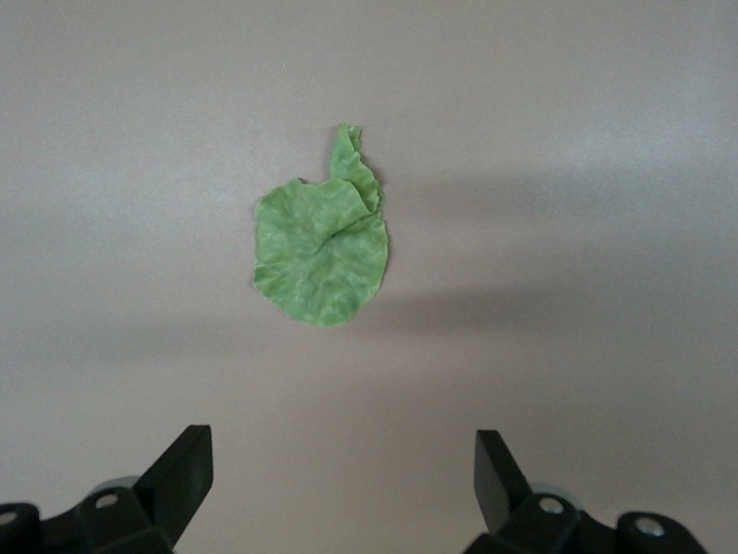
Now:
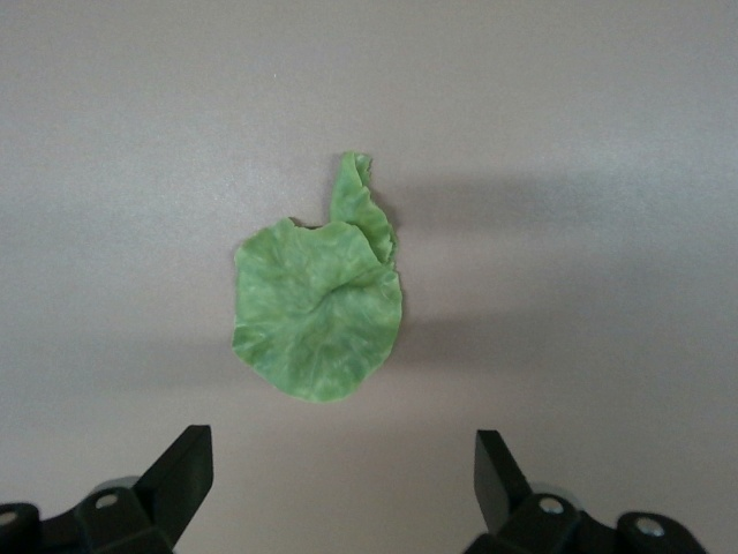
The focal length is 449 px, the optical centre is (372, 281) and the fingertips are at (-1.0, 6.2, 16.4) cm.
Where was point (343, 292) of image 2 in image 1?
[341, 237]
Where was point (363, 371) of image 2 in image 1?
[358, 301]
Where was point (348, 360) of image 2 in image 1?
[346, 293]
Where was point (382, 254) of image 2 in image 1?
[371, 205]
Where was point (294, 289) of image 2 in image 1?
[302, 234]
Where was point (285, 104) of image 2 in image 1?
[292, 87]
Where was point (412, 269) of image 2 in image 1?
[402, 234]
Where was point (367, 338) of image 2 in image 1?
[360, 274]
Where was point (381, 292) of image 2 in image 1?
[371, 236]
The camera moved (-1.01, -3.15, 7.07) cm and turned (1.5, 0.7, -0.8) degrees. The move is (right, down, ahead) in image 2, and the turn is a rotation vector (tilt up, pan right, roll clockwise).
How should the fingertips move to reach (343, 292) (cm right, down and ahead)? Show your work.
Match in image 1: (341, 237)
Lens distortion: small
Without the rotation = (341, 237) rotated by (-1.5, -0.7, 0.8) degrees = (336, 248)
Parallax in y = 248 - 292 = -44 px
Pixels from centre = 248 - 281 = -33 px
Depth = (focal length · move down - pixels from centre · move ahead) / parallax = (449 · (-3.15) - (-33) · 7.07) / (-44) = (-1414.35 - (-233.31)) / (-44) = -1181.04 / (-44) = 26.8 cm
Right of the camera = (x - centre x) · depth / focal length = (343 - 372) · 26.8 / 449 = -1.7 cm
Down from the camera = (y - centre y) · depth / focal length = (292 - 281) · 26.8 / 449 = 0.7 cm
Offset = (right, down, depth) - fingertips = (-1.7, 0.7, 26.8) - (-1.0, 6.2, 16.4) = (-0.7, -5.5, 10.4) cm
Would closing now pinch that exact spot? no
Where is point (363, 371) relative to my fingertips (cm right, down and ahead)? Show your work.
Match in image 1: (358, 301)
Lens distortion: small
Without the rotation = (358, 301) rotated by (-1.5, -0.7, 0.8) degrees = (352, 313)
Parallax in y = 313 - 371 = -58 px
Pixels from centre = 313 - 281 = 32 px
Depth = (focal length · move down - pixels from centre · move ahead) / parallax = (449 · (-3.15) - 32 · 7.07) / (-58) = (-1414.35 - 226.24) / (-58) = -1640.59 / (-58) = 28.3 cm
Right of the camera = (x - centre x) · depth / focal length = (363 - 372) · 28.3 / 449 = -0.6 cm
Down from the camera = (y - centre y) · depth / focal length = (371 - 281) · 28.3 / 449 = 5.7 cm
Offset = (right, down, depth) - fingertips = (-0.6, 5.7, 28.3) - (-1.0, 6.2, 16.4) = (0.4, -0.5, 11.9) cm
Would closing now pinch that exact spot? no
